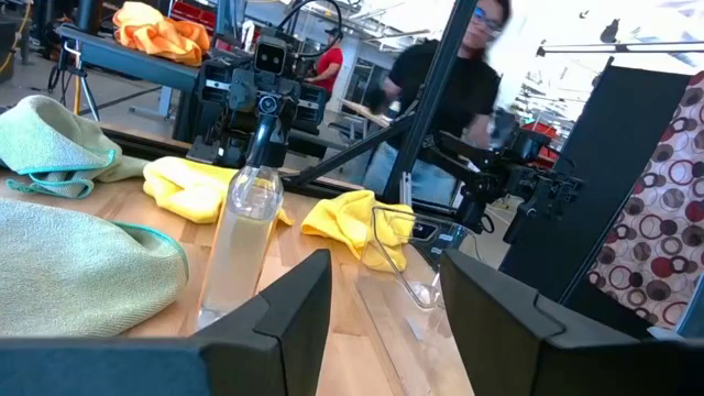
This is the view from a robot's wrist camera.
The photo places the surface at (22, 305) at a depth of 0.27 m.
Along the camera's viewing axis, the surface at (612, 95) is 2.29 m out.
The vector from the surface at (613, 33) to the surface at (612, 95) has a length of 2.59 m.
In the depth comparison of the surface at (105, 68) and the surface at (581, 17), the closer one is the surface at (105, 68).
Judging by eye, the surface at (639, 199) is 2.03 m from the camera.
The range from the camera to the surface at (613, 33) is 4.11 m.
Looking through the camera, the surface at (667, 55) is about 3.65 m away.
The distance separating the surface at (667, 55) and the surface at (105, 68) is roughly 4.88 m.
